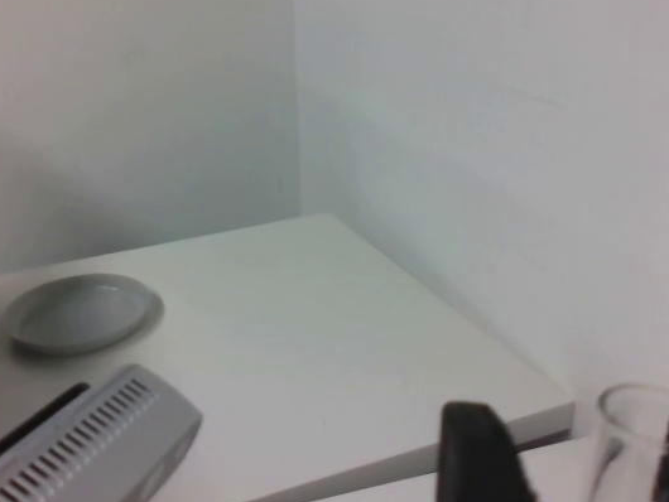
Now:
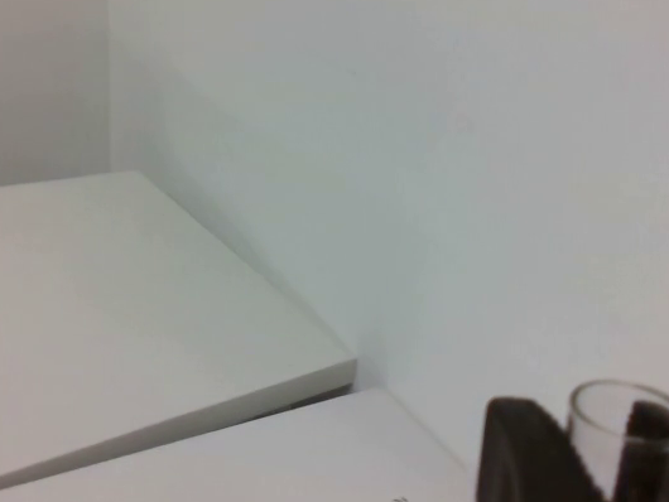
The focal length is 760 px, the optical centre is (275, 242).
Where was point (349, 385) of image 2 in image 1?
[567, 430]
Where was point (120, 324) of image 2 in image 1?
[327, 364]
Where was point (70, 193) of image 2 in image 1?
[271, 238]
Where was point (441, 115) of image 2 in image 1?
[663, 143]
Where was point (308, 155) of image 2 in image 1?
[512, 191]
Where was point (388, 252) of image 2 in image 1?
[607, 289]
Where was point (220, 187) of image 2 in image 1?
[417, 226]
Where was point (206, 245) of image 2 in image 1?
[405, 284]
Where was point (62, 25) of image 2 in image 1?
[260, 82]
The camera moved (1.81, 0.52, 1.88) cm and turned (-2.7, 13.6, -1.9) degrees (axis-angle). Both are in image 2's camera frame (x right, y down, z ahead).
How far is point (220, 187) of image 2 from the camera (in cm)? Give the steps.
In image 1: (417, 226)
Lens distortion: small
With the camera's turn undone = (417, 226) rotated by (2.7, -13.6, 1.9) degrees = (236, 192)
Disparity in x = 236 - 220 = 16 px
Pixels from centre = 236 - 275 = -39 px
Depth = (focal length · move right - pixels from centre · move ahead) / disparity = (760 · 1.81 - (-39) · 1.88) / 16 = (1375.6 - (-73.32)) / 16 = 1448.92 / 16 = 90.6 cm
